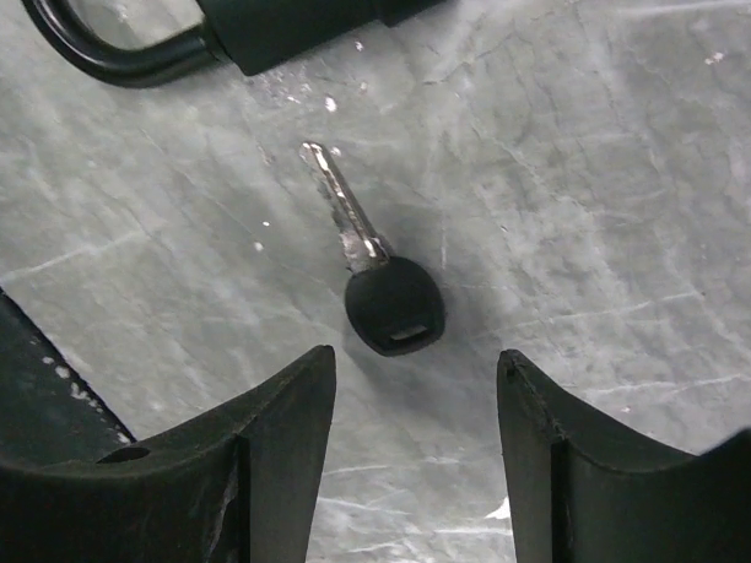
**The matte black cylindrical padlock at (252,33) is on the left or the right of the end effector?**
left

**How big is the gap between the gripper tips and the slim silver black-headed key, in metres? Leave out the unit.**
0.019

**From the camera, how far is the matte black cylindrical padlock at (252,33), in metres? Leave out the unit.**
0.102

